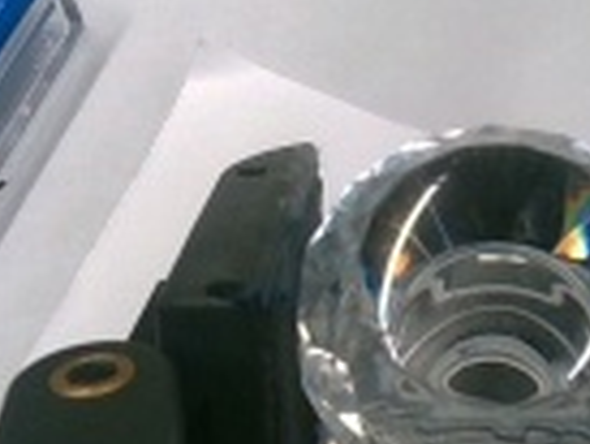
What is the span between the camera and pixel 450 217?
0.306 ft

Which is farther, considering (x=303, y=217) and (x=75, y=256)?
(x=75, y=256)

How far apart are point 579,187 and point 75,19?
0.116 meters

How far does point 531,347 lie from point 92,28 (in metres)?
0.122

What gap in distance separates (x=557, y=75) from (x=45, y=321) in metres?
0.095

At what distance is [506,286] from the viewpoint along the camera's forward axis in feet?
0.289

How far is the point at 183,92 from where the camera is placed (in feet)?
0.562

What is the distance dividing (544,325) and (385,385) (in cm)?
1.6

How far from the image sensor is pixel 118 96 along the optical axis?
0.173 meters

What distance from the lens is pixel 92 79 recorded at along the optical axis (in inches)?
6.90

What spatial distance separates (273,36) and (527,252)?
0.096m

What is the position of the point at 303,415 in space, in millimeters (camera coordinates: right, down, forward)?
(1, 18, 87)

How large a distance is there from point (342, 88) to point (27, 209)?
57 millimetres

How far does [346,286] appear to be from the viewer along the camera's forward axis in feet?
0.296

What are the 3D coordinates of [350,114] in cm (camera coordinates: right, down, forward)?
(1.0, -1.8, 16.4)

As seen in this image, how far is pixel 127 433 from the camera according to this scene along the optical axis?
2.83 inches

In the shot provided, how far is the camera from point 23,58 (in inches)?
6.57

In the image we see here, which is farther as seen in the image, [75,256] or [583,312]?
[75,256]

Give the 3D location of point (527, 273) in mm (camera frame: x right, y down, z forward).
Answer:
(23, 5, 88)

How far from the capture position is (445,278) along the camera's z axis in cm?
9.0
